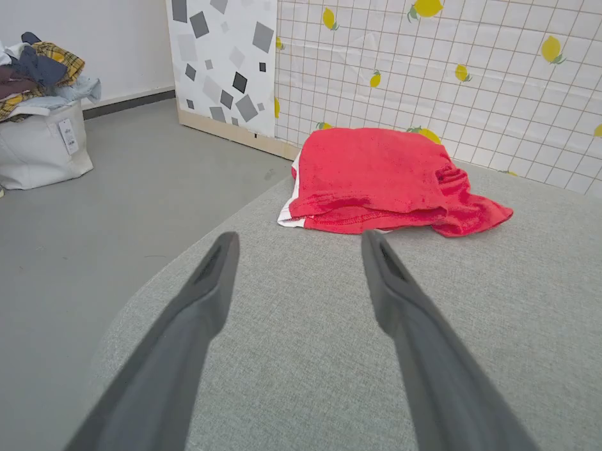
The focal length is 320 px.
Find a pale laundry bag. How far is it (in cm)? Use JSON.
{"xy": [29, 146], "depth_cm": 93.4}
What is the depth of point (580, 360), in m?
0.205
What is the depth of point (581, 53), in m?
0.655
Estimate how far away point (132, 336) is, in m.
0.243
